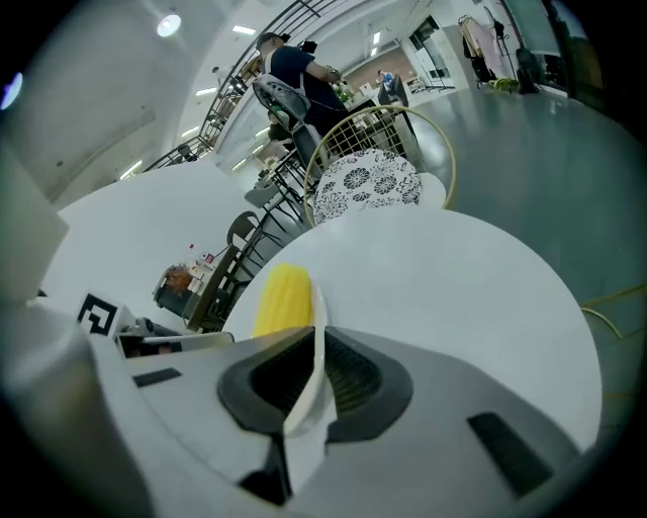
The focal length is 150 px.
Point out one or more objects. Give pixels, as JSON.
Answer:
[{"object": "plate", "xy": [317, 313]}]

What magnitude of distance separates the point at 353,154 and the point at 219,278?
98.6 cm

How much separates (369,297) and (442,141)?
2122 millimetres

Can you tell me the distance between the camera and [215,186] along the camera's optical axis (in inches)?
102.12

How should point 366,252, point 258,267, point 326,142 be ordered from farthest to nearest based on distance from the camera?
point 258,267, point 326,142, point 366,252

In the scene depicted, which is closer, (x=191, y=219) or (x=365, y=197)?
(x=365, y=197)

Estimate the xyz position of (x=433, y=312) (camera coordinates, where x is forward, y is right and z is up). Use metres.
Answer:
(0.095, 0.083, -0.043)

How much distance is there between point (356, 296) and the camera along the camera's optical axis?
5.81 inches

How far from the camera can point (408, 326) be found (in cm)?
10.2

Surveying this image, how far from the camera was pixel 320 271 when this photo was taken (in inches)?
7.84

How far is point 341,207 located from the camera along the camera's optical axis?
55.3 cm

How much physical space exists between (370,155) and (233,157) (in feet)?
18.455

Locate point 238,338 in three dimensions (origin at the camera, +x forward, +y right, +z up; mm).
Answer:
(241, -155, -155)

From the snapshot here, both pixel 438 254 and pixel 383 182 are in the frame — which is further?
pixel 383 182

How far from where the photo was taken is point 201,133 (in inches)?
136.02

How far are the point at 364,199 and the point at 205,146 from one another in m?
6.283

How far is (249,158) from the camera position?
4176 mm

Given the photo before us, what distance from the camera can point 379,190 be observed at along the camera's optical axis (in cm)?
48.7
